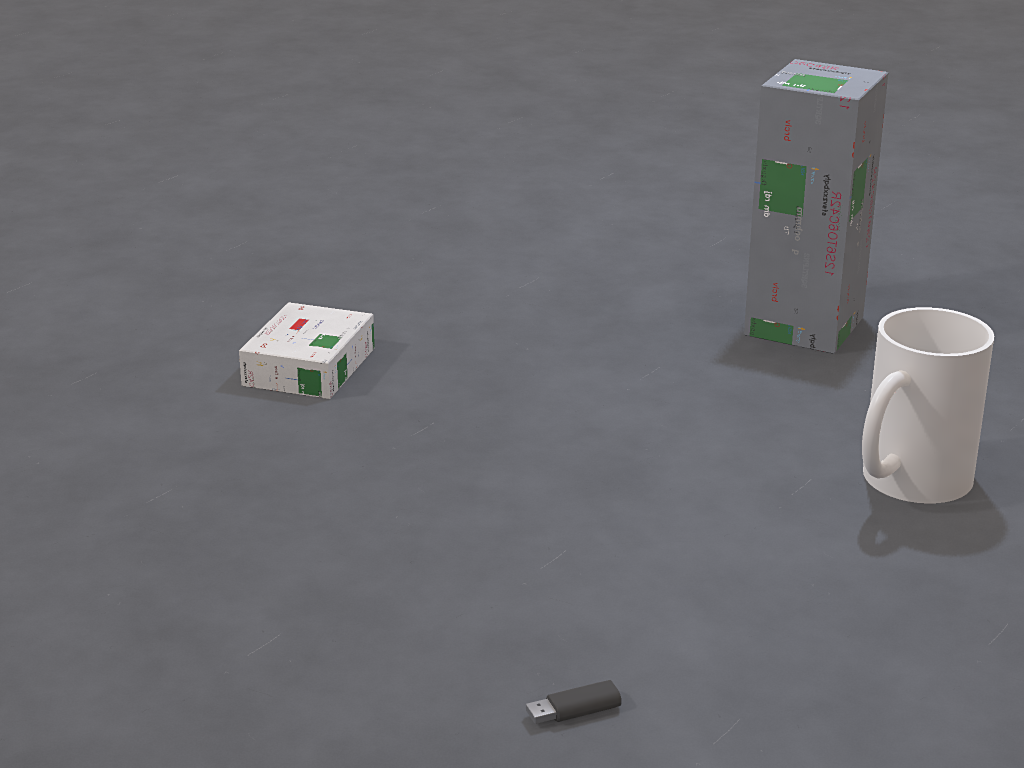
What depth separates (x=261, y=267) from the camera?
1.40 m

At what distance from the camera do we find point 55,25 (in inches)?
80.19

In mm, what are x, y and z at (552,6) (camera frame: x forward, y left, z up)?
(2115, -49, 461)

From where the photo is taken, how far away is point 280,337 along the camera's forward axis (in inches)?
47.96

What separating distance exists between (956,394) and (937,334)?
64 millimetres

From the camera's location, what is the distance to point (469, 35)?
6.566 feet

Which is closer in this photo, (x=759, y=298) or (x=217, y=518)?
(x=217, y=518)

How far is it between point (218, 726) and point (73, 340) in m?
0.48

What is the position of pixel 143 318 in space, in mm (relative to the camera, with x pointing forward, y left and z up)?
(1314, 279, 50)

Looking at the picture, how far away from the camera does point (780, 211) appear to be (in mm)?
1233

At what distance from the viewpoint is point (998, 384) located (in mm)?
1218

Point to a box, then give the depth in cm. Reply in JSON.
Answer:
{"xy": [307, 350], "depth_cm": 120.0}

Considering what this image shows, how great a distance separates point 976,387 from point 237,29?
1.22 meters

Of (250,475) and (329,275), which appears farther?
(329,275)

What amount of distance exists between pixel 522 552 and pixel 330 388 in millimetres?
235

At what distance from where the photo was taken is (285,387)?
3.947 ft

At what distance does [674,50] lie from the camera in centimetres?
194.8
